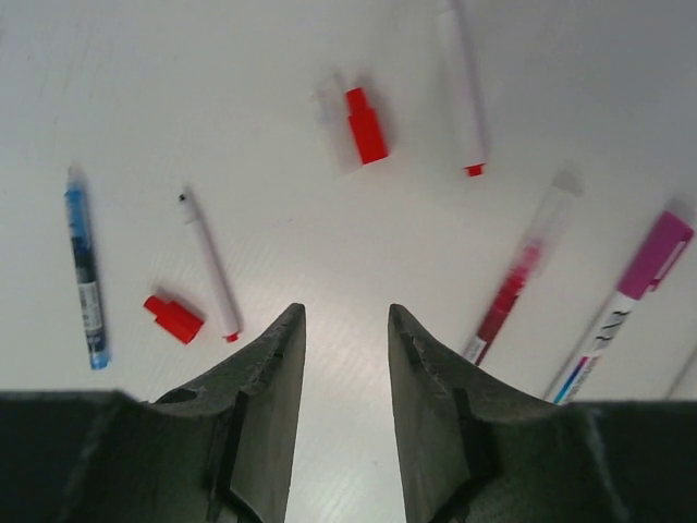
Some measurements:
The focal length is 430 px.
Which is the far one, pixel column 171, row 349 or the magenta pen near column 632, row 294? pixel column 171, row 349
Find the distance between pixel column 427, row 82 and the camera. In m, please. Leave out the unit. 0.195
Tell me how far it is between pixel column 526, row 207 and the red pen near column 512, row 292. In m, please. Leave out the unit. 0.042
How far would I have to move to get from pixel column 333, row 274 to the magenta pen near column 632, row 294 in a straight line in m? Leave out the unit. 0.146
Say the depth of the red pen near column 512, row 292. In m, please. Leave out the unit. 0.211
